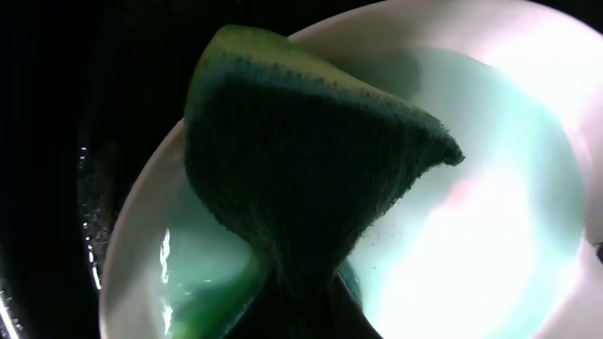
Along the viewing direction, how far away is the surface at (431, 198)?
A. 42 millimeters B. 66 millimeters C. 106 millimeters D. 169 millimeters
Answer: C.
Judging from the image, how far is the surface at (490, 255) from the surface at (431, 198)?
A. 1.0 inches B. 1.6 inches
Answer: B.
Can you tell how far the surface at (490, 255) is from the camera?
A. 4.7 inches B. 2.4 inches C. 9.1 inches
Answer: A.
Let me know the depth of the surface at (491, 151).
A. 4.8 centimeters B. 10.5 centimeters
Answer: B.
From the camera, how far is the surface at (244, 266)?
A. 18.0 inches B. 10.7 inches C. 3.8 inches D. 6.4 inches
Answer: C.
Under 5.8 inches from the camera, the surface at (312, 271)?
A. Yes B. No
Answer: A.
